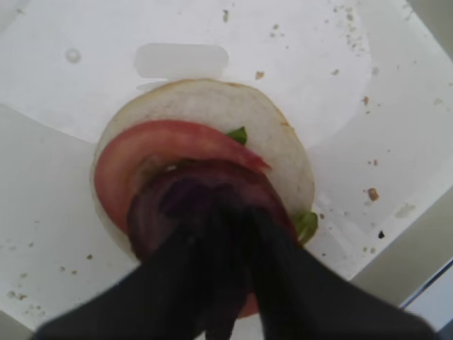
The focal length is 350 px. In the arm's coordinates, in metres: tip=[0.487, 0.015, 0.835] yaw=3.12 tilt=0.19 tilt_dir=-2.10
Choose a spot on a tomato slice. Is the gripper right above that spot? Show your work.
Tomato slice: pixel (151, 145)
Going straight down, the gripper lands at: (230, 234)
Offset right in the picture ≈ -0.028 m
Offset up in the picture ≈ 0.028 m
Picture right, in the arm's axes = (cos(yaw), sin(yaw)) = (cos(3.12), sin(3.12)) = (-1.000, 0.022)
Picture up, in the arm's axes = (-sin(yaw), cos(yaw)) = (-0.022, -1.000)
Move = offset right × picture right + offset up × picture up = -0.028 × (-1.000, 0.022) + 0.028 × (-0.022, -1.000) = (0.027, -0.029) m
Target = tip + move = (0.487, 0.015) + (0.027, -0.029) = (0.514, -0.014) m
Distance to move = √(0.027² + (-0.029)²) = 0.040 m
Lined up (within 0.02 m)? 0.040 ≥ 0.02, so no
